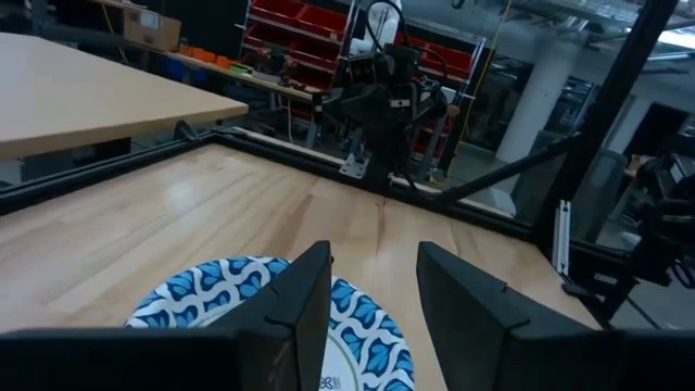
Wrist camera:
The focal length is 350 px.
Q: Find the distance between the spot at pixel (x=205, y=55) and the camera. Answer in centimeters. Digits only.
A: 302.4
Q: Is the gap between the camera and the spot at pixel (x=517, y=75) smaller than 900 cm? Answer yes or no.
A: Yes
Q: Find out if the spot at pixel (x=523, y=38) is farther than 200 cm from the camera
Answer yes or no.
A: Yes
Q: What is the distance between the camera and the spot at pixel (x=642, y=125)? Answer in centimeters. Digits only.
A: 444.2
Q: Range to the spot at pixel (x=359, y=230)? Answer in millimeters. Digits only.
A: 569
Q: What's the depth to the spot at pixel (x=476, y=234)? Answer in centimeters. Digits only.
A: 70.7
